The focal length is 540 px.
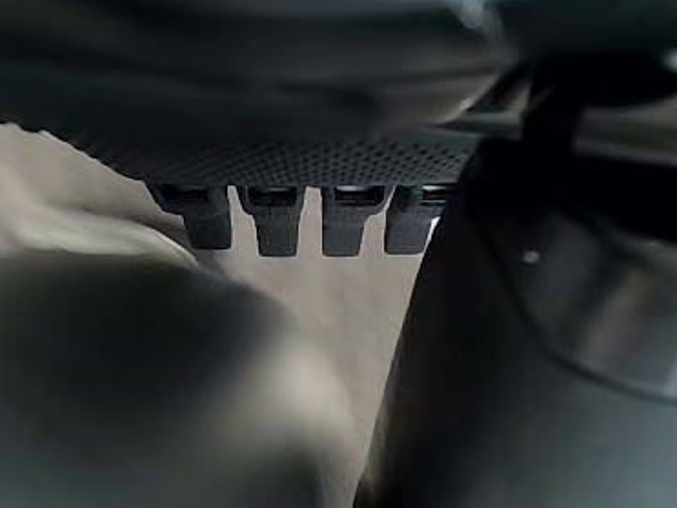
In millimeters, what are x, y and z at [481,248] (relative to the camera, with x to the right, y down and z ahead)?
(14, 0, 52)

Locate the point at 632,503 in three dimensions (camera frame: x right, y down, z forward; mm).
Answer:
(26, 22, 47)

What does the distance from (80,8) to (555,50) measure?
0.04 m

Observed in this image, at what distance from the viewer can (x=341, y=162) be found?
7.3 cm

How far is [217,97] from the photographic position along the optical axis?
0.06m

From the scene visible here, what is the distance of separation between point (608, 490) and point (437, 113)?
1.52 inches

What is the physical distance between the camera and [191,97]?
55mm

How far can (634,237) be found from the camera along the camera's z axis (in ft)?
0.14

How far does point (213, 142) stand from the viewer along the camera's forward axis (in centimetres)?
6.8

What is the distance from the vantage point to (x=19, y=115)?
0.06 metres

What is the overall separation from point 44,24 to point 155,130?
1.7 centimetres

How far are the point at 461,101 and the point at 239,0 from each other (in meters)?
0.02

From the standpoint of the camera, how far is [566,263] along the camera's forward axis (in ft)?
0.15

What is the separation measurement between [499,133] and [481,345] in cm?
2.1

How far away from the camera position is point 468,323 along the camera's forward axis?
0.177 ft

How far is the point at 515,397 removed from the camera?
0.164ft

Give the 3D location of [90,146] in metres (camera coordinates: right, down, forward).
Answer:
(-0.032, -0.014, 0.071)
